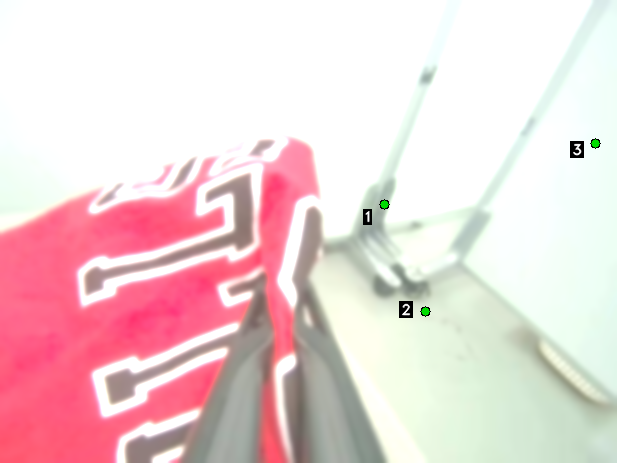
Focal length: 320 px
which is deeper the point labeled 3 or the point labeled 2 The point labeled 2 is more distant.
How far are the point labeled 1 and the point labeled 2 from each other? My estimate is 30.8 cm.
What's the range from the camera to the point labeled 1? It's roughly 91.9 cm from the lens.
